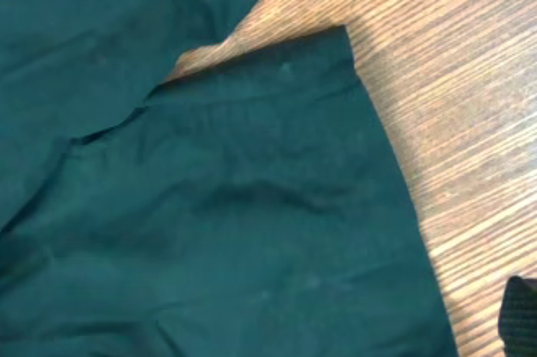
For alignment with the leg hems located at x=312, y=62, the direction of travel is right.
